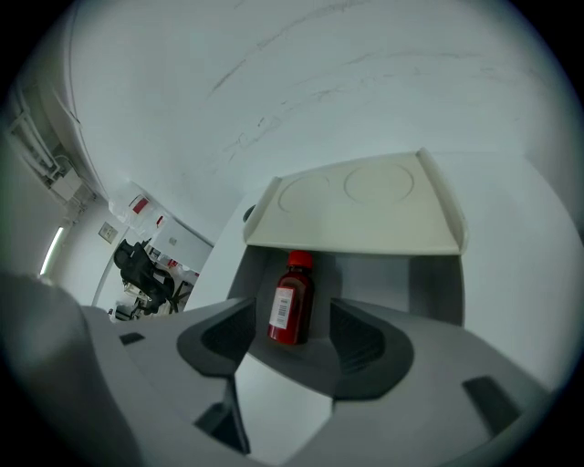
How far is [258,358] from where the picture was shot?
109 millimetres

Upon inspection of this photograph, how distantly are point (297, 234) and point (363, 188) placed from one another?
91 millimetres

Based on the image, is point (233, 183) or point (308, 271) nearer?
point (308, 271)

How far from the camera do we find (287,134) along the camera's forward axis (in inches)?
10.50

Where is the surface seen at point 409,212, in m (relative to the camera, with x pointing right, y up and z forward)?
(0.104, 0.018, 0.102)

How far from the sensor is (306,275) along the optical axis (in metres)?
0.158

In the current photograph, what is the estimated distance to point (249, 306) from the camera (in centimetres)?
8.1

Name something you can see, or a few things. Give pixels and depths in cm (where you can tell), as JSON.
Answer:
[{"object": "raised lid", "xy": [365, 205], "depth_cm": 12.9}, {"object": "grey box", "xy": [429, 287]}]

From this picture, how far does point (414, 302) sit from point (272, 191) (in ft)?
0.805

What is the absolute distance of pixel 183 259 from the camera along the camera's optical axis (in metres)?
0.929

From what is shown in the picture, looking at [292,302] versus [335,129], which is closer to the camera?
[292,302]

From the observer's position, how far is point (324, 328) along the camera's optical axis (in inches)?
5.42

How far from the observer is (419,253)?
8.4 centimetres

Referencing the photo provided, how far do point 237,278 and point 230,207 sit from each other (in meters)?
0.475

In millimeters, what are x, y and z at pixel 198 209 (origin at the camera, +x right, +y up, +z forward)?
(-517, 126, 664)

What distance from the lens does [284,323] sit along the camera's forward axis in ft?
0.396

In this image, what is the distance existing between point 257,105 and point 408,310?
409 millimetres

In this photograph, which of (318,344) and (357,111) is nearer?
(318,344)
